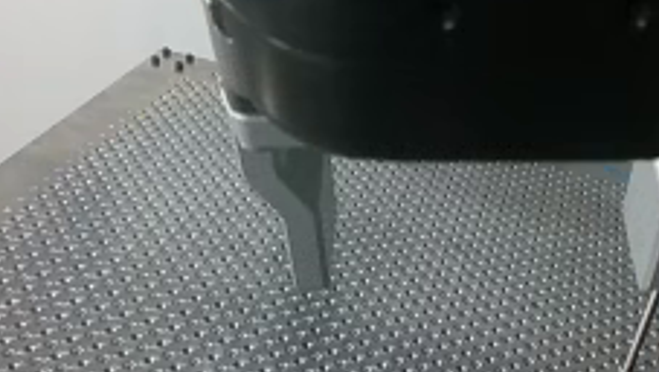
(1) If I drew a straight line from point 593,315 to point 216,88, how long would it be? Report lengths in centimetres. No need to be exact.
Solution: Approx. 53 cm.
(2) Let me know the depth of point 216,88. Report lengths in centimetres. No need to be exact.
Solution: Approx. 106 cm.
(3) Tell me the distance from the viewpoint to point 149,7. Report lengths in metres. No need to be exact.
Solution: Approx. 1.63 m.
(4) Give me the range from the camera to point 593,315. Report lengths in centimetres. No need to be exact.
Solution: Approx. 75 cm.
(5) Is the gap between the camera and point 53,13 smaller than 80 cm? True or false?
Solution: False.
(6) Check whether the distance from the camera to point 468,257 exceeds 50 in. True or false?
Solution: False.
